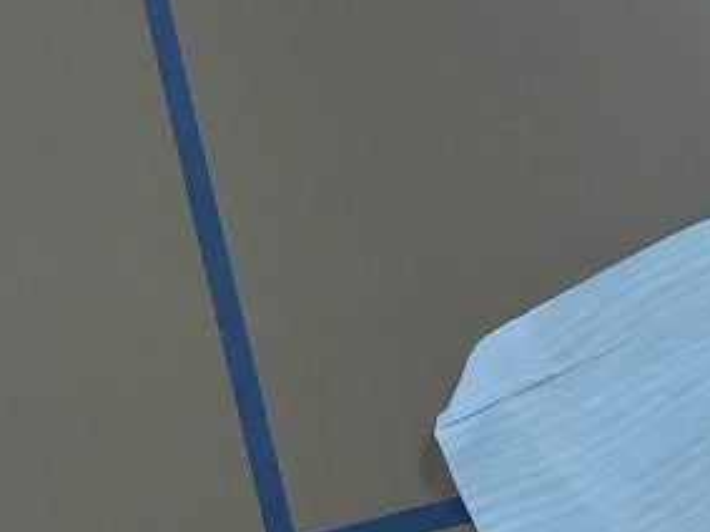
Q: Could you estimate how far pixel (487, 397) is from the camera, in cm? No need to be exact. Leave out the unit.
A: 42
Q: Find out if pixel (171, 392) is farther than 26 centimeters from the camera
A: Yes.
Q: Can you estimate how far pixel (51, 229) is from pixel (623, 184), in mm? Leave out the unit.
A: 220
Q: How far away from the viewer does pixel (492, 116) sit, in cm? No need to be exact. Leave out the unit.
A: 46
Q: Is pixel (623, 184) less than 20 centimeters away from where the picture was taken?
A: No.
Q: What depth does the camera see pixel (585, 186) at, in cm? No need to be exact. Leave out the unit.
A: 45
